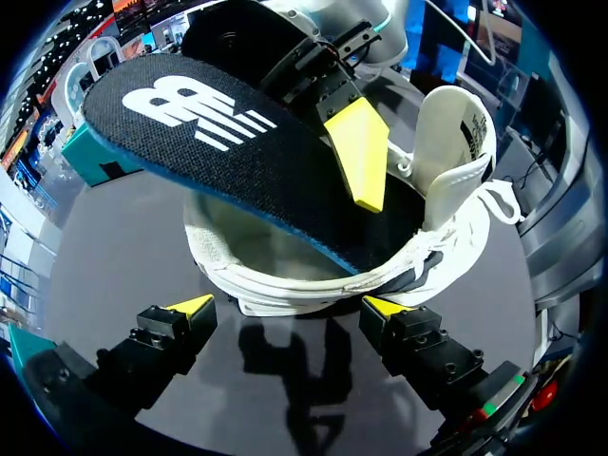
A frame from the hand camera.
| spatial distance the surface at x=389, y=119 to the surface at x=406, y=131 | 0.04 meters |
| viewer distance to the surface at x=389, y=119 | 0.32 meters |
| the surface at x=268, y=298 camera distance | 0.11 meters |
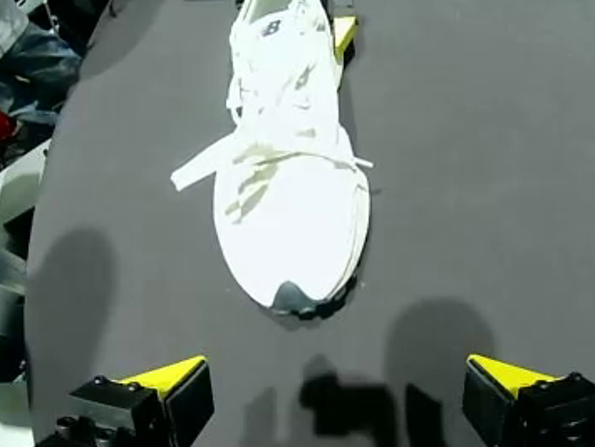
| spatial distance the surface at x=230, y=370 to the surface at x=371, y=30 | 0.36 meters |
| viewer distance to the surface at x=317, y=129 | 0.23 meters |
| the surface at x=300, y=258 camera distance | 0.20 meters |
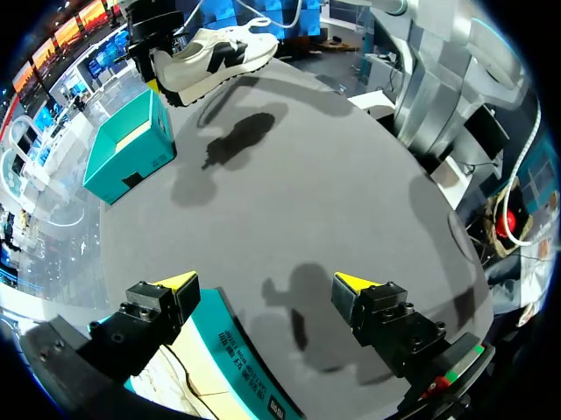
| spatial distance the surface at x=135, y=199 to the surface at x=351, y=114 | 0.72 meters |
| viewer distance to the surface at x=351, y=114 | 0.50 meters |
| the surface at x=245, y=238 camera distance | 0.37 meters |
